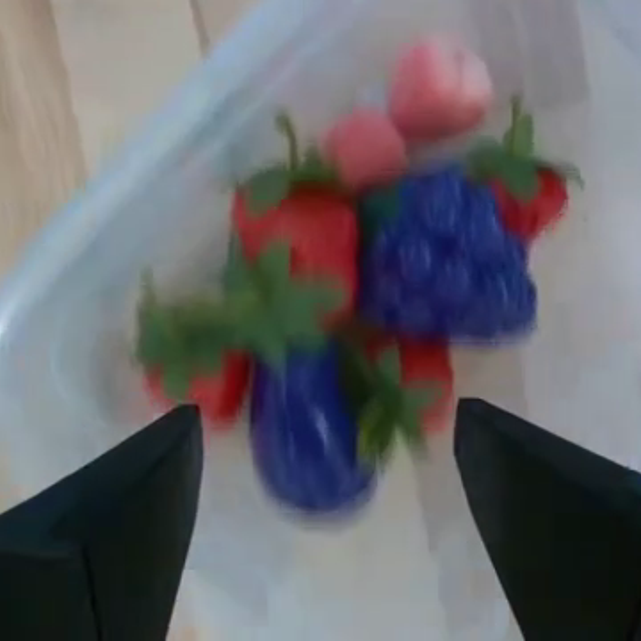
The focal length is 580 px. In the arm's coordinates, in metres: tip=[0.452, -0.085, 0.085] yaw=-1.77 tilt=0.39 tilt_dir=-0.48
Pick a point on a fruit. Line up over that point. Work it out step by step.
Fruit: pixel (383, 292)
Where the gripper would land: (289, 400)
Gap right in the picture: about 0.024 m
Gap up in the picture: about 0.029 m
Picture right, in the arm's axes = (cos(yaw), sin(yaw)) = (cos(-1.77), sin(-1.77)) = (-0.198, -0.980)
Picture up, in the arm's axes = (-sin(yaw), cos(yaw)) = (0.980, -0.198)
Move = gap right * picture right + gap up * picture up = 0.024 * (-0.198, -0.980) + 0.029 * (0.980, -0.198) = (0.024, -0.029) m
New position = tip + move = (0.452, -0.085) + (0.024, -0.029) = (0.476, -0.114) m
Distance to move = sqrt(0.024^2 + (-0.029)^2) = 0.038 m
Already lined up (within 0.02 m)? 0.038 >= 0.02, so no
